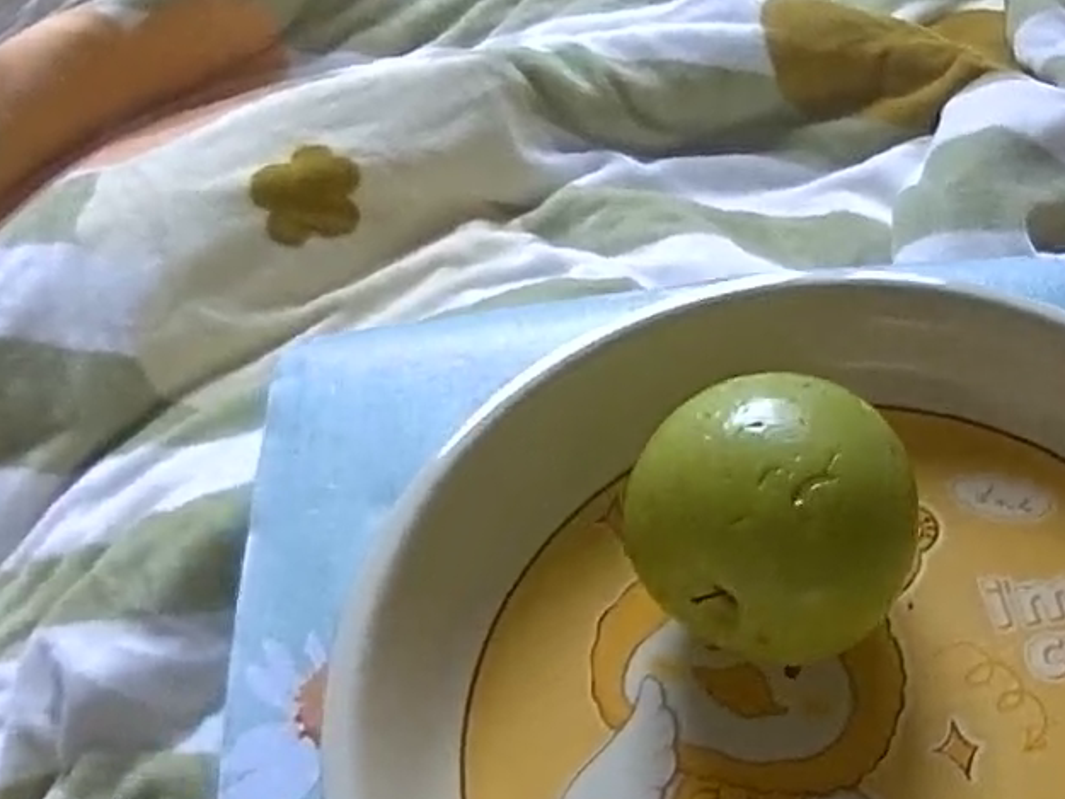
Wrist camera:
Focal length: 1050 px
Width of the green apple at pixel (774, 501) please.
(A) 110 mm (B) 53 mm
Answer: (B) 53 mm
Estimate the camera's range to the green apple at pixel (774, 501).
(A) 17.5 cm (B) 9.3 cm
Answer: (A) 17.5 cm
